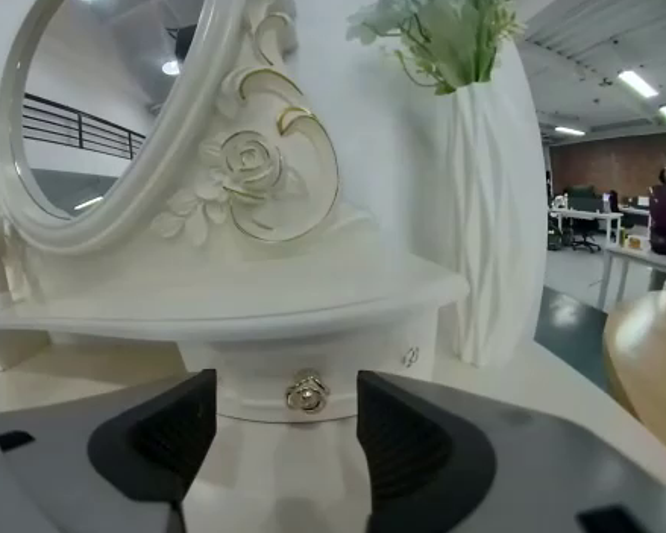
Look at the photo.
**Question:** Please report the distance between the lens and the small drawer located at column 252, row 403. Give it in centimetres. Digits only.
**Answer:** 13.4

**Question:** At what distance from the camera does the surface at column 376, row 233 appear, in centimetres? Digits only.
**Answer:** 25.3

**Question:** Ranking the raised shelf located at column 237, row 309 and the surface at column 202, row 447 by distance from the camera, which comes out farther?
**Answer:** raised shelf located at column 237, row 309

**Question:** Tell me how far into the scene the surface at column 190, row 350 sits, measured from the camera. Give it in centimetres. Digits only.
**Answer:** 12.7

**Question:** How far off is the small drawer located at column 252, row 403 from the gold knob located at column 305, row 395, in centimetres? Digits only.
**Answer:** 4.0

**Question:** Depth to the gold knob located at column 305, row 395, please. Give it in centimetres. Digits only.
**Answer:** 12.6

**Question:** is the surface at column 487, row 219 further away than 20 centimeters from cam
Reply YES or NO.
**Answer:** NO.

